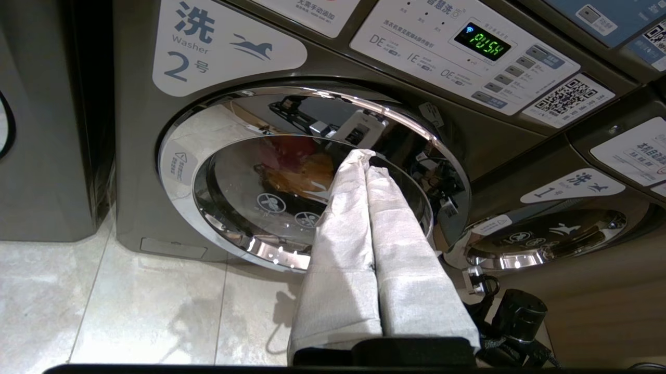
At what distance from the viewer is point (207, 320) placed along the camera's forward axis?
101.5 centimetres

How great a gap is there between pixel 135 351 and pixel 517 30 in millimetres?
1090

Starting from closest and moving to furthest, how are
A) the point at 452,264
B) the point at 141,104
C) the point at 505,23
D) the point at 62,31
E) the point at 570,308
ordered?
the point at 505,23, the point at 62,31, the point at 141,104, the point at 452,264, the point at 570,308

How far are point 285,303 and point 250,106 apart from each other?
0.865m

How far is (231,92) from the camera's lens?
43.1cm

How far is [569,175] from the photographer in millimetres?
641

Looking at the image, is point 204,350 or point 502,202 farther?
point 204,350

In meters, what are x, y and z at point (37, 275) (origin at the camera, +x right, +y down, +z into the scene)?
(-0.771, 0.228, 0.882)

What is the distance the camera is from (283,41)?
365 millimetres

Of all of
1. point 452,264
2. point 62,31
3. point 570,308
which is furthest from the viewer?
point 570,308

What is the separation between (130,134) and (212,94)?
7.55 inches

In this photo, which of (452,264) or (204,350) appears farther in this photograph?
(452,264)

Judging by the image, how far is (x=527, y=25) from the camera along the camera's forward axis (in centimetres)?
34.8

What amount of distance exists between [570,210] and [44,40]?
101.3 cm

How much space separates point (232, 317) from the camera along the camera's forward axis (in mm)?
1052

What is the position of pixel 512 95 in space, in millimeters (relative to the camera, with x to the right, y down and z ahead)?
(247, -127, 452)

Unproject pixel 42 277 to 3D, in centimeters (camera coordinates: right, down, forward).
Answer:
(-76.0, 23.4, 88.6)

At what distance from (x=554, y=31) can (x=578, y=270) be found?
1.238m

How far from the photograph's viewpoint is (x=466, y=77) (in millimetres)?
415

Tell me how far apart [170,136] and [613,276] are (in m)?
1.557

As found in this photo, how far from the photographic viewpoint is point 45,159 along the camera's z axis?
0.594 metres

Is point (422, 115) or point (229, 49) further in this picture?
point (422, 115)

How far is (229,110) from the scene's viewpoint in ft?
1.492
